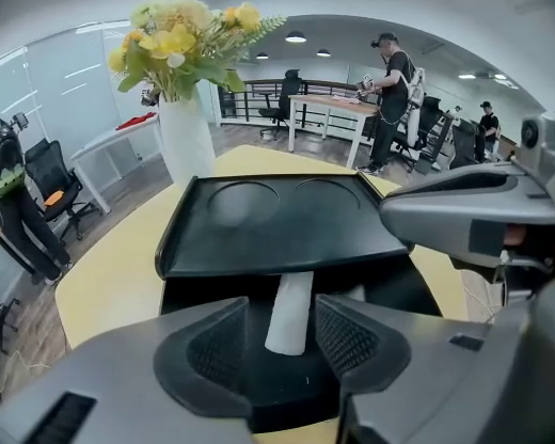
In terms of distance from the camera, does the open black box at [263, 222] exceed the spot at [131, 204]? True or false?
false
